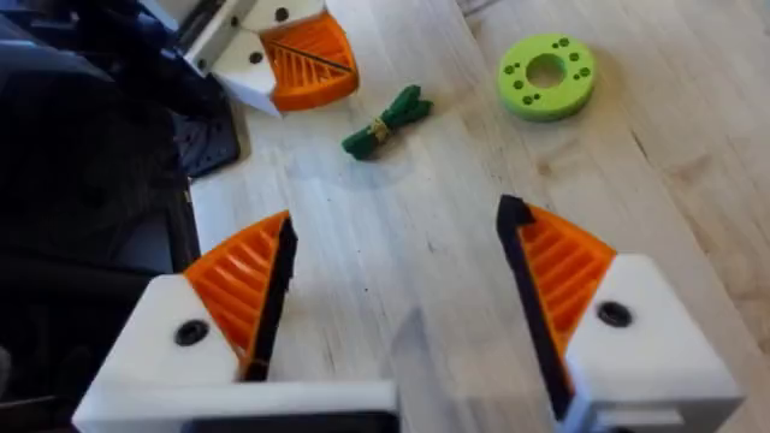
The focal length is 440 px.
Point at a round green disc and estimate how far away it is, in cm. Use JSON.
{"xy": [546, 72], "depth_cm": 45.1}
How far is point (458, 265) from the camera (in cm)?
42.2
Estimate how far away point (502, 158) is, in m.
0.445
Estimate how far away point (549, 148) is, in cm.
43.8
